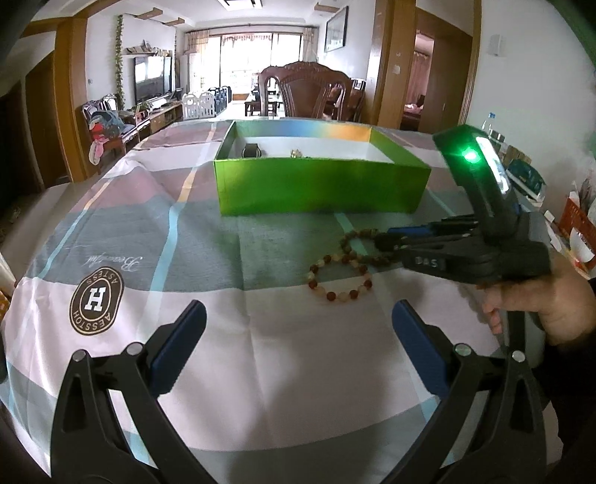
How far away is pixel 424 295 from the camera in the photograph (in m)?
0.20

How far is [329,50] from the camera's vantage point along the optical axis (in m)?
3.44

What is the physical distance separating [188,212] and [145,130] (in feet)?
12.29

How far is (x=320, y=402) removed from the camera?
0.12 m

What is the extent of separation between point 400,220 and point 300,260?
15.9 cm

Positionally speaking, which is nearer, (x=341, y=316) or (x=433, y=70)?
(x=341, y=316)

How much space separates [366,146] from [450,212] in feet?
0.70

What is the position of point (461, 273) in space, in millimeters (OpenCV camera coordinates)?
(106, 24, 120)

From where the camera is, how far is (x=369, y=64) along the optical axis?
1.90m

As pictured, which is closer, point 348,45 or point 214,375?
point 214,375

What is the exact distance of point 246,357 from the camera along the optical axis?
0.14 metres

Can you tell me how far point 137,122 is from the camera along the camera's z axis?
2.38 metres

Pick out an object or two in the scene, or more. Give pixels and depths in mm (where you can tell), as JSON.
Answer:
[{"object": "open green box", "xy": [320, 186], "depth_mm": 260}, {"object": "carved wooden chair", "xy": [309, 89], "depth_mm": 928}, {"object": "watch", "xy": [251, 151], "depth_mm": 342}, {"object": "orange basket", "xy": [576, 216]}]

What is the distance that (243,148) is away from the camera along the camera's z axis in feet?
1.26

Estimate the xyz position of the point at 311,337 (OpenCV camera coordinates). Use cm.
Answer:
(1.0, 7.7, 16.2)

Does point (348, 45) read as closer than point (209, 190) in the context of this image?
No

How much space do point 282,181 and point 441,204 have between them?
28.6 centimetres

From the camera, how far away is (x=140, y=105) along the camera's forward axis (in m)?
2.56
